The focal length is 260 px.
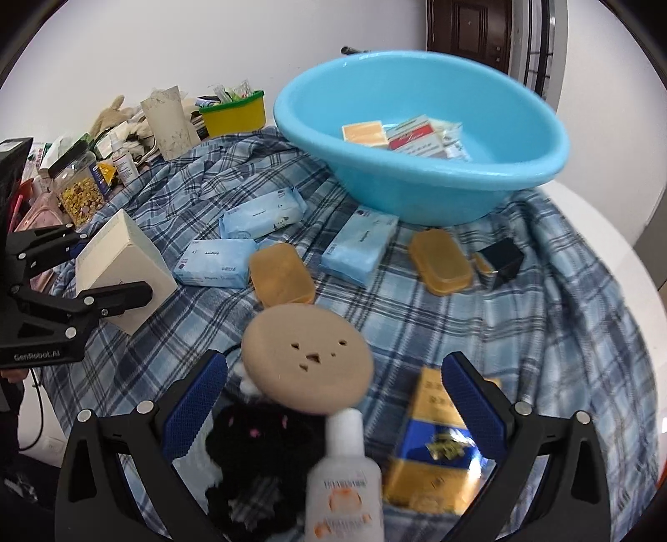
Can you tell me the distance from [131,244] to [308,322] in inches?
4.89

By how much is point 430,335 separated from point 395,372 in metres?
0.039

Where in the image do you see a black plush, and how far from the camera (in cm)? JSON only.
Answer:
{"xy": [259, 455], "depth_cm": 10.1}

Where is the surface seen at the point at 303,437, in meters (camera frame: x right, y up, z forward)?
(-0.014, -0.079, 0.110)

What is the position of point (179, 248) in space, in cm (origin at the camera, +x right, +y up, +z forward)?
(-16.9, 3.3, 24.7)

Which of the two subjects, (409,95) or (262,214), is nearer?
(262,214)

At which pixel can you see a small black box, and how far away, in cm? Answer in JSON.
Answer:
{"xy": [502, 261], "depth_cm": 17.6}

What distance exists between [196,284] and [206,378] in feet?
0.500

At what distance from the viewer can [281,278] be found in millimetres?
197

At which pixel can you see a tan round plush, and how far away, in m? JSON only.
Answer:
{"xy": [307, 361], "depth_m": 0.137}

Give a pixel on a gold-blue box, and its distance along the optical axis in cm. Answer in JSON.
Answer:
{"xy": [434, 450], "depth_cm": 10.9}

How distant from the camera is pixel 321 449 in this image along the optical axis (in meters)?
0.111

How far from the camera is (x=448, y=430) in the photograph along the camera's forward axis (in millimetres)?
114

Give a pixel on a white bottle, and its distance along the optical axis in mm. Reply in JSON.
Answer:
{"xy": [346, 475], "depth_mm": 95}

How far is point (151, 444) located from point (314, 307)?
13.6 cm

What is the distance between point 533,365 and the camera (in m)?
0.134

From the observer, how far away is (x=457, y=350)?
0.542ft

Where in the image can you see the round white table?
(625, 259)

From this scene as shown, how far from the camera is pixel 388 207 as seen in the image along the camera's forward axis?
0.228m

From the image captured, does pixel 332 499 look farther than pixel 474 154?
No

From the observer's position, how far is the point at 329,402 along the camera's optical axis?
12.1 cm

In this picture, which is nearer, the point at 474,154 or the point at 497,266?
the point at 497,266

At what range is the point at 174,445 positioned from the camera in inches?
2.21
